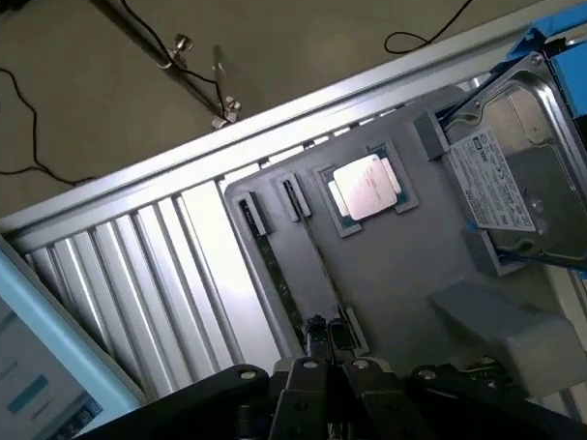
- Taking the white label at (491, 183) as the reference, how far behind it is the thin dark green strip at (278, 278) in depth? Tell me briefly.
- Looks like 67 millimetres.
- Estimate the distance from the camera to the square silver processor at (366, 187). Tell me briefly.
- 286 millimetres.
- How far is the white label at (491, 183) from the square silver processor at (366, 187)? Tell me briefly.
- Straight line: 89 millimetres.
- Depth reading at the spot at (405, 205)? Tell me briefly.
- That's 288 millimetres.
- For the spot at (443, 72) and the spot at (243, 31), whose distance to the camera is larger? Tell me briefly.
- The spot at (243, 31).
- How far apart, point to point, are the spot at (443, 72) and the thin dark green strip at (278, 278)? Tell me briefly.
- Just about 210 millimetres.
